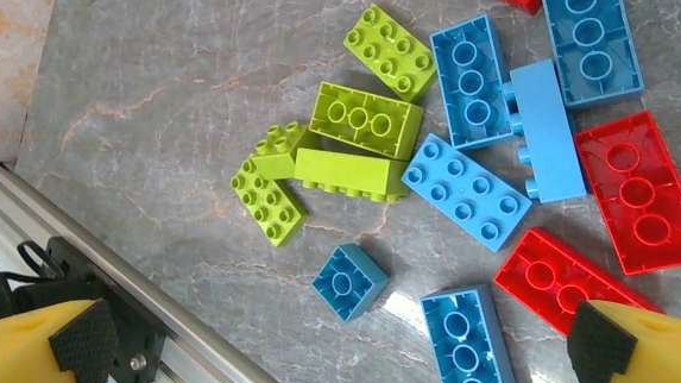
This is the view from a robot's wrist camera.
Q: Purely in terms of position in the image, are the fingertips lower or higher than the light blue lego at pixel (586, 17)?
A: lower
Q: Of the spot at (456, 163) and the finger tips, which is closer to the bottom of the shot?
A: the finger tips
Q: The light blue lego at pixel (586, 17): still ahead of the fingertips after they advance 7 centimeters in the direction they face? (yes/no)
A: yes
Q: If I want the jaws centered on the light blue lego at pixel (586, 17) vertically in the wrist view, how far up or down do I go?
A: up by 3.3 centimeters
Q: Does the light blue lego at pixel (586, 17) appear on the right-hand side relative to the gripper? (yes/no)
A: yes
